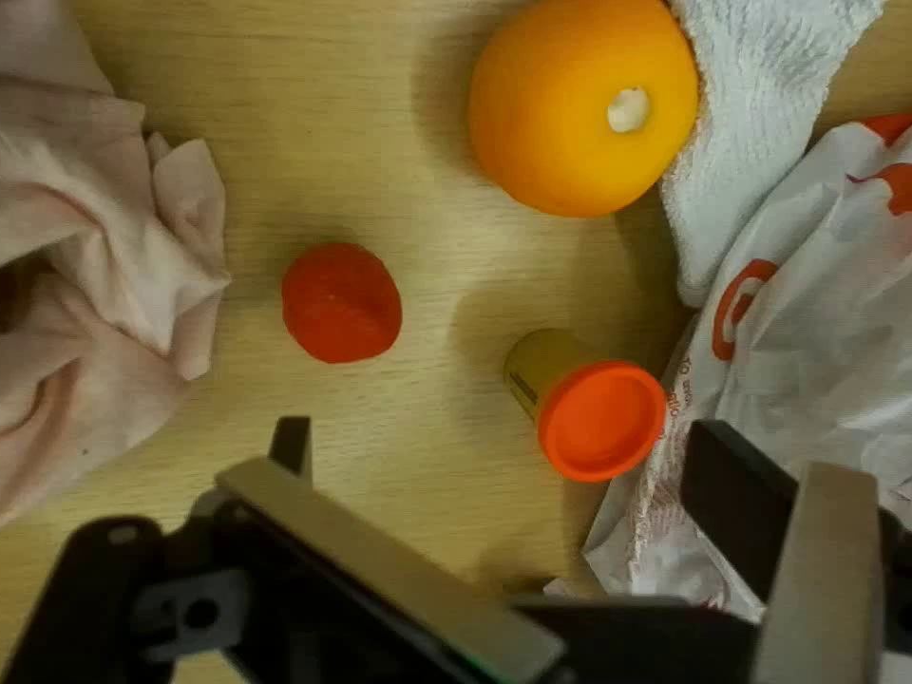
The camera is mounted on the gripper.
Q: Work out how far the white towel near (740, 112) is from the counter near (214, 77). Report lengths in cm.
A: 18.4 cm
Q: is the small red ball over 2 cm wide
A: yes
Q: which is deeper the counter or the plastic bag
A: the plastic bag
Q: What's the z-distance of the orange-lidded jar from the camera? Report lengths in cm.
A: 27.0 cm
